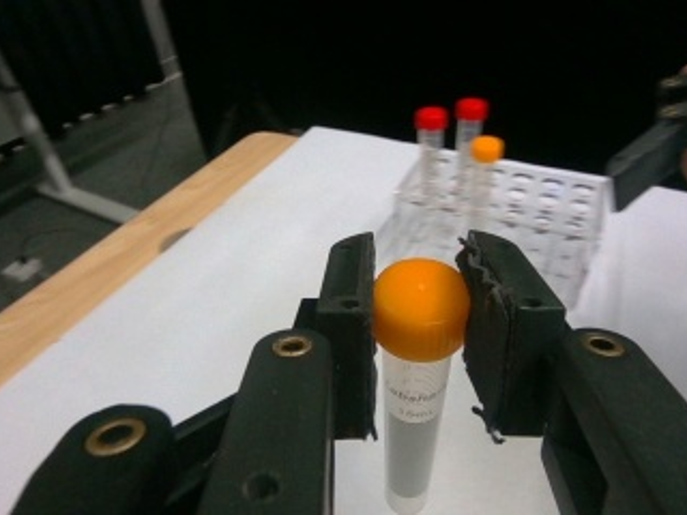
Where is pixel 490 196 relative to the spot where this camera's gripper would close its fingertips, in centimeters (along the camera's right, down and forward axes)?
(9.5, -5.4, 24.0)

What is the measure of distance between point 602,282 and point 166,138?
6.545 feet

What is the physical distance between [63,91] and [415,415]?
2406mm

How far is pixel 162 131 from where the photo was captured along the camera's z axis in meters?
2.08

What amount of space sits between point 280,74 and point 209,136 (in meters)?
0.35

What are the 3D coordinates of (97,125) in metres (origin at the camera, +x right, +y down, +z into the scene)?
(-1.115, -0.602, 2.182)

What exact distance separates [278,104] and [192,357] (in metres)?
1.22

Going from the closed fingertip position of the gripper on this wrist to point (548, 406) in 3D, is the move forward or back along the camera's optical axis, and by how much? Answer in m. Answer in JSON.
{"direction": "back", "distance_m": 0.039}

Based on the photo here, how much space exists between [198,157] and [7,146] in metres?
0.77

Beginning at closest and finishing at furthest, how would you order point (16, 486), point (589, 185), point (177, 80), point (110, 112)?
point (16, 486), point (589, 185), point (110, 112), point (177, 80)

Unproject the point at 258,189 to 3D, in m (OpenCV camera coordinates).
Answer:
(-0.092, -0.074, 0.520)

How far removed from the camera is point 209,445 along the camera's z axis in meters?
0.07

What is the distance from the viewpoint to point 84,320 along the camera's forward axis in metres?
0.38

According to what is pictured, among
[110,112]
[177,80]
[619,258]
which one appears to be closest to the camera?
[619,258]

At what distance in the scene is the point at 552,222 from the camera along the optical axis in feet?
1.11

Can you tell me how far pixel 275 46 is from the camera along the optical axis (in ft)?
4.21

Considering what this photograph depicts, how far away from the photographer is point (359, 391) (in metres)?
0.08

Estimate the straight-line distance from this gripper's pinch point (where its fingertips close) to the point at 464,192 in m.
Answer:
0.27

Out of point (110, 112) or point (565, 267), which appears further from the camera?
point (110, 112)

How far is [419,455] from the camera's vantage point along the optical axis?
12.7 centimetres

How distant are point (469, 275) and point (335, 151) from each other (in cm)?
50.4

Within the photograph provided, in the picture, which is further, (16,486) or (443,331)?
(16,486)

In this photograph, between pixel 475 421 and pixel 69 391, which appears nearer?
pixel 475 421

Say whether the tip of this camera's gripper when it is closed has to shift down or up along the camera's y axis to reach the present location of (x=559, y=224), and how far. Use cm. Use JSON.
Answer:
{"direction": "up", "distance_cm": 3.1}

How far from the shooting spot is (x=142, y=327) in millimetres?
374

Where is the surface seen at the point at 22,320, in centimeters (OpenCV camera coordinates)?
(-27.4, 5.4, 41.4)

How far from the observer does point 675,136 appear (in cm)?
19.5
